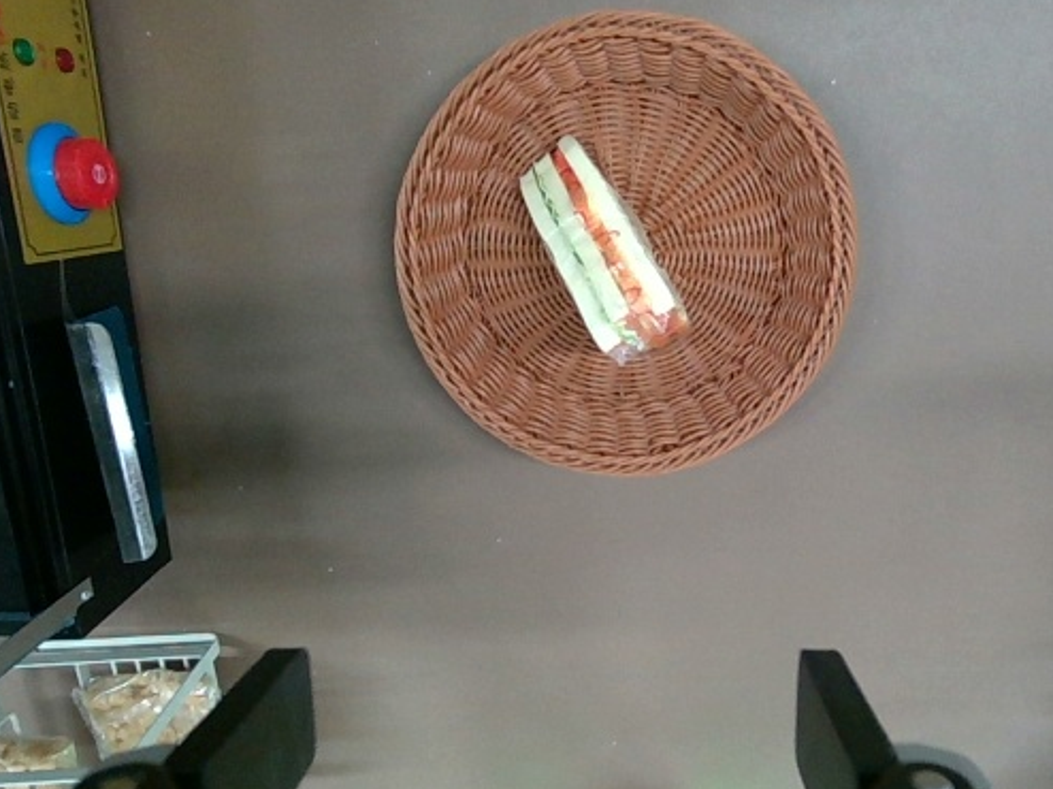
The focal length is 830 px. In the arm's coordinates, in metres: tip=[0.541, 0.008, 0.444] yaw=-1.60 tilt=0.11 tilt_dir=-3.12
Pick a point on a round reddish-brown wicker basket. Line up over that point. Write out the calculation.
Round reddish-brown wicker basket: at (710, 141)
Spot straight below the gripper: (595, 339)
Offset right in the picture ≈ 0.076 m
Offset up in the picture ≈ 0.109 m
Picture right, in the arm's axes = (cos(yaw), sin(yaw)) = (cos(-1.60), sin(-1.60)) = (-0.029, -1.000)
Picture up, in the arm's axes = (-sin(yaw), cos(yaw)) = (1.000, -0.029)
Move = offset right × picture right + offset up × picture up = 0.076 × (-0.029, -1.000) + 0.109 × (1.000, -0.029) = (0.107, -0.079) m
Goal = tip + move = (0.541, 0.008) + (0.107, -0.079) = (0.648, -0.071) m
Distance to move = √(0.107² + (-0.079)²) = 0.133 m
Lined up before the move (within 0.02 m)? 0.133 ≥ 0.02, so no
